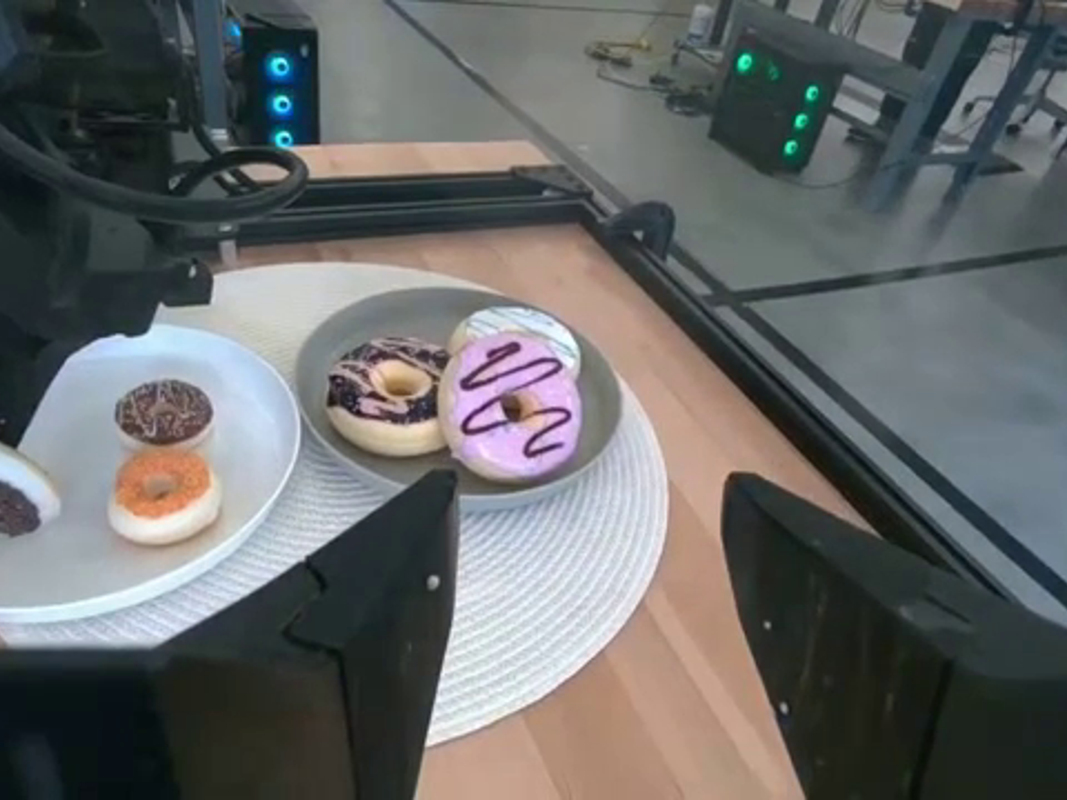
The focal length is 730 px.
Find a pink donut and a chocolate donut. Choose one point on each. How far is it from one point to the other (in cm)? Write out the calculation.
Pink donut: pixel (512, 421), depth ~ 38.7 cm
Chocolate donut: pixel (165, 407), depth ~ 37.5 cm
Difference across the image ~ 18.0 cm
Depth difference = 38.7 - 37.5 = 1.2 cm
Distance = sqrt(difference across the image**2 + depth difference**2) = sqrt(18.0**2 + 1.2**2) = 18.0 cm
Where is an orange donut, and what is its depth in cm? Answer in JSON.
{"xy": [165, 501], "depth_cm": 33.1}
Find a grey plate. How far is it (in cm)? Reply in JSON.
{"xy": [419, 312], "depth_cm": 49.0}
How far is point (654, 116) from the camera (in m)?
3.648
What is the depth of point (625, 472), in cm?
42.5
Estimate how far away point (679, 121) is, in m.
3.672
